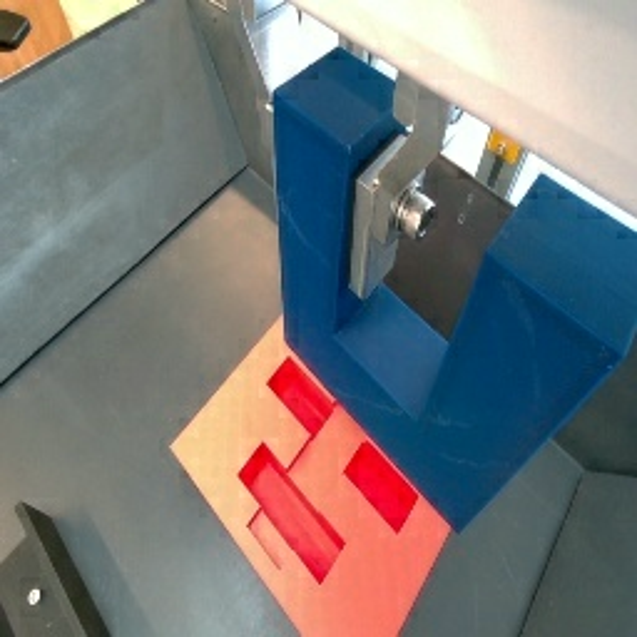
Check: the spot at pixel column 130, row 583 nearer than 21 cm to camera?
no
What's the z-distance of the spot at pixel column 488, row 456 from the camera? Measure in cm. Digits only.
12.3
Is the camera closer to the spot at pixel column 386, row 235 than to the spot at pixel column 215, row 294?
yes
